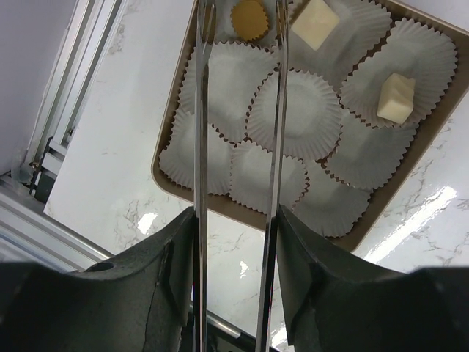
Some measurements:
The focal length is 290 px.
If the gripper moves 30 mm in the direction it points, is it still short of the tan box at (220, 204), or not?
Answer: Yes.
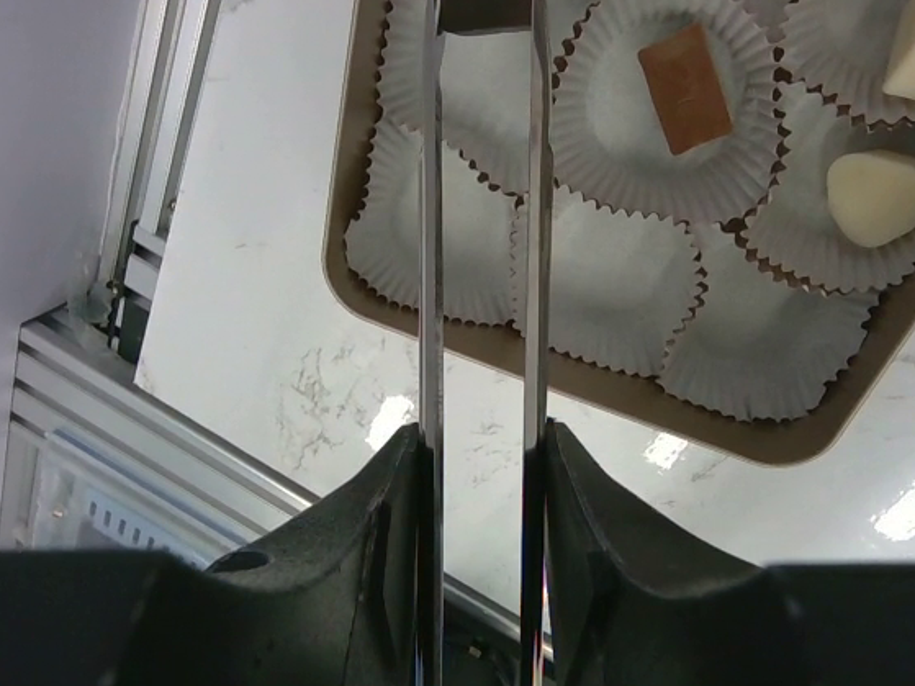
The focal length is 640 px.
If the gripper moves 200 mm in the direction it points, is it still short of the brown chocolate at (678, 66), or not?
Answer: No.
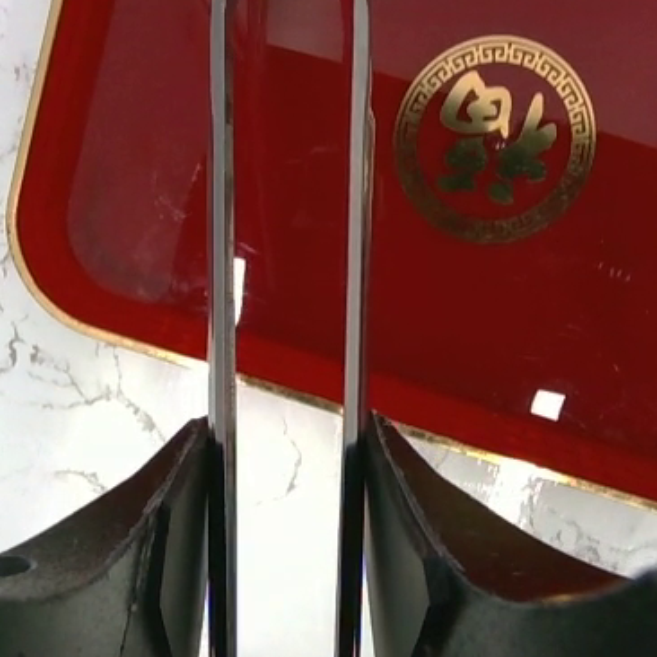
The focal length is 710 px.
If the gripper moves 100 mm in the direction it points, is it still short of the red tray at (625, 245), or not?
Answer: No.
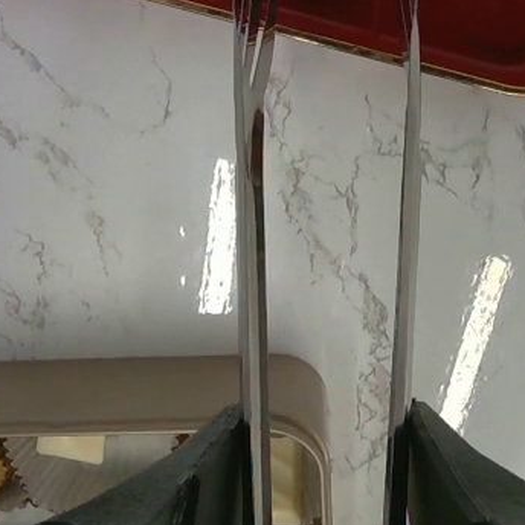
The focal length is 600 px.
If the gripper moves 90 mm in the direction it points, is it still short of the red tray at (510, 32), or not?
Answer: Yes.
